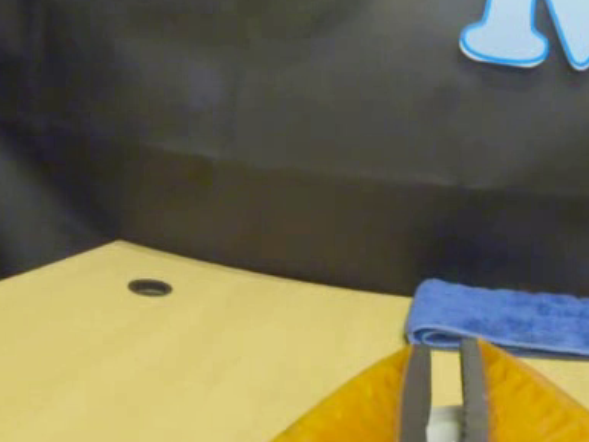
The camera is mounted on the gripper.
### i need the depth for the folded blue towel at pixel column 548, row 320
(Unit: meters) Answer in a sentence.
The folded blue towel at pixel column 548, row 320 appears at a camera distance of 0.521 meters.

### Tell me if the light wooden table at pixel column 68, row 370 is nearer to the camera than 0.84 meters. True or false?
True.

